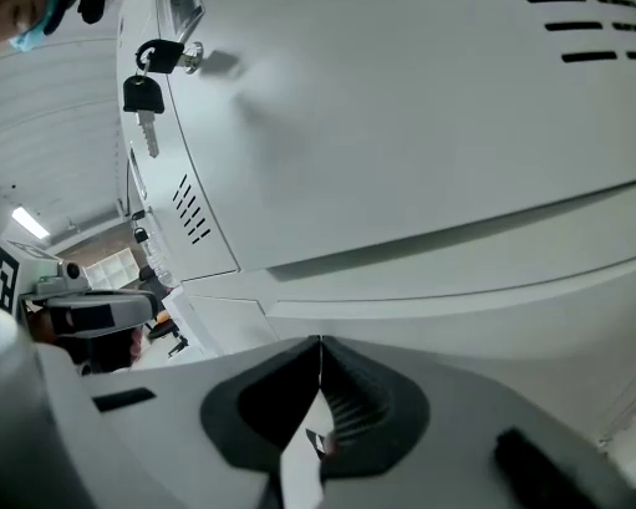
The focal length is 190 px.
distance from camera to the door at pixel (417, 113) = 4.4 cm
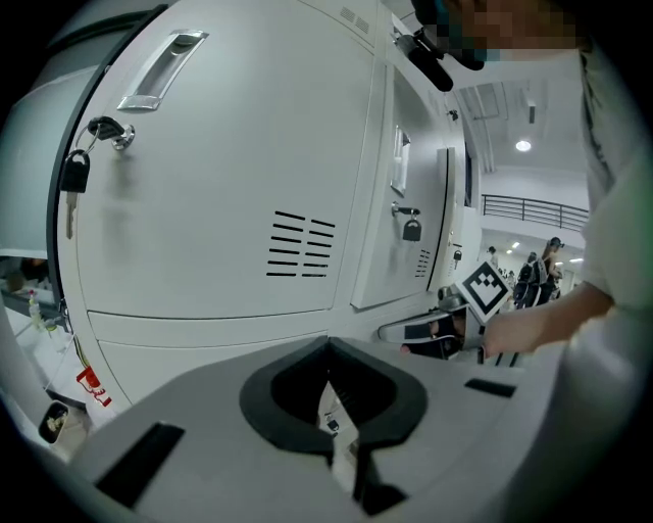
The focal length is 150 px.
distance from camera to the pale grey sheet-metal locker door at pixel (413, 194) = 22.8 cm
